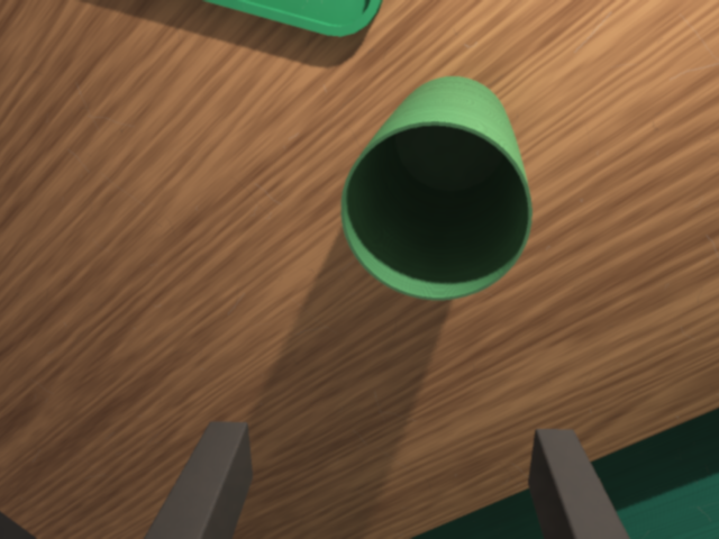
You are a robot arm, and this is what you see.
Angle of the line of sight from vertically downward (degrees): 30
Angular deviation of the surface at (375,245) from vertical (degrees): 1
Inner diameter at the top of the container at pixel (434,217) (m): 0.10
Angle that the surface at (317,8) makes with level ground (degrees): 0
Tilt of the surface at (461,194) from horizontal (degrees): 86
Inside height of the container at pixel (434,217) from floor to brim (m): 0.17
